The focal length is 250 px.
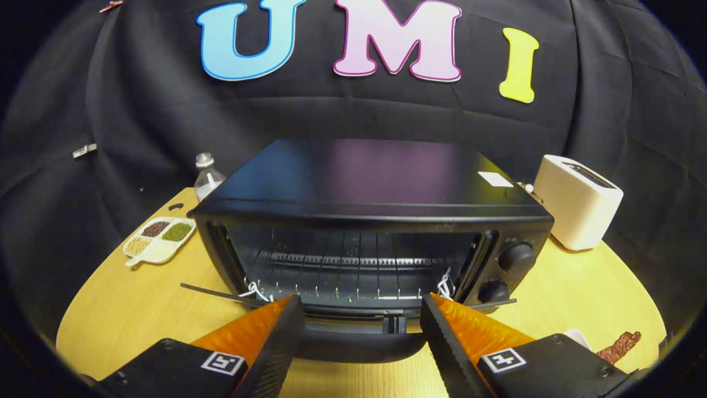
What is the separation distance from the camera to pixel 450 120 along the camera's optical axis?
2.208ft

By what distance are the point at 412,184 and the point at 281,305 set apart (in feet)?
0.524

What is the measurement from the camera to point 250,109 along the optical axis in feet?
2.075

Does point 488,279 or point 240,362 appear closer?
point 240,362

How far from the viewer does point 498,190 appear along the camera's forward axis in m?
0.218

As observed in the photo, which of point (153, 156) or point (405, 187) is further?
point (153, 156)

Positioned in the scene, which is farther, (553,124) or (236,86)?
(553,124)

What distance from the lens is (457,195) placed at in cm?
20.8

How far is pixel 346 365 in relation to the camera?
0.725ft

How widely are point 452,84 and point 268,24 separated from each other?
0.556 metres

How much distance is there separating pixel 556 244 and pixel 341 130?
2.061 feet

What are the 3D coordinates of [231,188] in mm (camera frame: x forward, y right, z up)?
(216, -113, 11)

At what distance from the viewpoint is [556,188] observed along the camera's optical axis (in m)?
0.426

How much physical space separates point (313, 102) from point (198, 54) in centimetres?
40.6

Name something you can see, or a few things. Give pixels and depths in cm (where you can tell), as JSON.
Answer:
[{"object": "white pop-up toaster", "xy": [578, 200], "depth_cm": 35.3}, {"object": "toaster oven", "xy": [371, 235]}, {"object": "wooden tabletop", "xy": [113, 297]}, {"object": "clear bottle", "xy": [207, 177]}, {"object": "divided snack tray", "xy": [159, 239], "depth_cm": 38.1}]

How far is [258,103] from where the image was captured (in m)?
0.627

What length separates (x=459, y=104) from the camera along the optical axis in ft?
2.129

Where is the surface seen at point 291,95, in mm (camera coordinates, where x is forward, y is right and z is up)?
(626, -169, 321)
